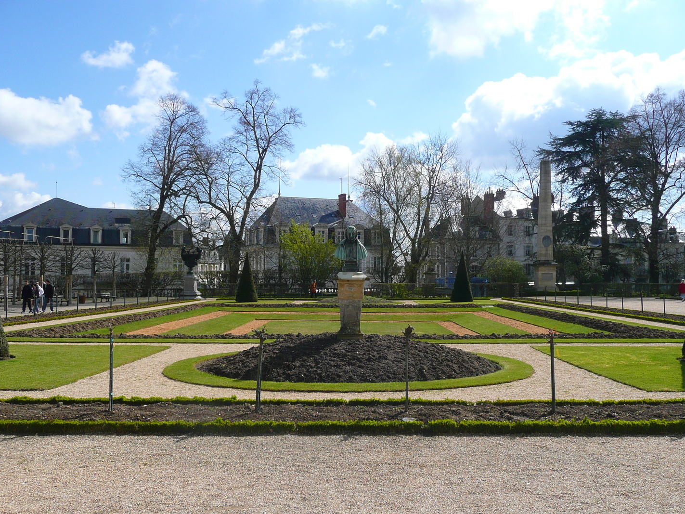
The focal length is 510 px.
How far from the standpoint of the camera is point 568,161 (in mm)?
50155

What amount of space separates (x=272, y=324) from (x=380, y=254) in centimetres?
3925

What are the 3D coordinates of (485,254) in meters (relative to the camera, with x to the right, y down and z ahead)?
(16.23, -0.27, 57.63)

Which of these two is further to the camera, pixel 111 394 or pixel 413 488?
pixel 111 394

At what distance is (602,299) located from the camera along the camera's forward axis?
38.4 metres

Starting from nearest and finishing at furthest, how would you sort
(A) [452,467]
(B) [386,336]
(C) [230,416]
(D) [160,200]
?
1. (A) [452,467]
2. (C) [230,416]
3. (B) [386,336]
4. (D) [160,200]

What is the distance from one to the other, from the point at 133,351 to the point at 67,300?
74.0 ft

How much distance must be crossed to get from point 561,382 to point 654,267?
43405 millimetres

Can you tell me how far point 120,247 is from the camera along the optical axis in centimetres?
5938

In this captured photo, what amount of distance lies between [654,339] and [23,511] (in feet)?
57.1

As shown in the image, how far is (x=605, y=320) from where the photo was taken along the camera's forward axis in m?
20.9

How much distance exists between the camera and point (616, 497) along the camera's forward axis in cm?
478

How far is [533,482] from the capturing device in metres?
5.14

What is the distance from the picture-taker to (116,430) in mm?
6821

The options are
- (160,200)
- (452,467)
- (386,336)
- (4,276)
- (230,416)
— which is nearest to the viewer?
(452,467)

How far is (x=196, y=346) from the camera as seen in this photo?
15.5 metres

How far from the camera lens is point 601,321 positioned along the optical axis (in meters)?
20.6

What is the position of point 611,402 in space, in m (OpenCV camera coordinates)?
(4.29, 2.33, 8.10)

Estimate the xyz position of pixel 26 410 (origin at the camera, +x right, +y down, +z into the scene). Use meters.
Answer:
(-4.71, 2.29, 7.70)

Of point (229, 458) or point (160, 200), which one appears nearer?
point (229, 458)

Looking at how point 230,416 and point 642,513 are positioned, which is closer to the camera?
point 642,513

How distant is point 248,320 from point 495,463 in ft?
64.2

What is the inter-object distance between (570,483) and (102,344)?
555 inches
